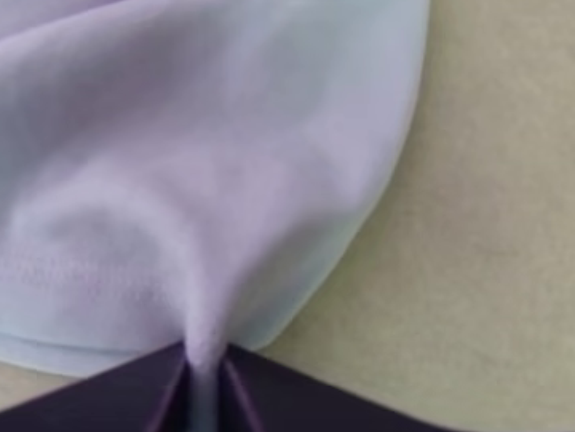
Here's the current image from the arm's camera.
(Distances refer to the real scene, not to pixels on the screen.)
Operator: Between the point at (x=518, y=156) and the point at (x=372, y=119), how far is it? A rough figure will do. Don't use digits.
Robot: four centimetres
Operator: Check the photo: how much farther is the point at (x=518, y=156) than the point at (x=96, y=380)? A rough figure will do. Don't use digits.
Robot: seven centimetres
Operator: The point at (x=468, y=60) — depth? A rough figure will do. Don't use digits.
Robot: fifteen centimetres
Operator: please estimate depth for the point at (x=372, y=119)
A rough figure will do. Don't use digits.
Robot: thirteen centimetres
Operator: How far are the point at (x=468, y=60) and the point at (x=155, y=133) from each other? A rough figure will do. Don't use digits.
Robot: nine centimetres
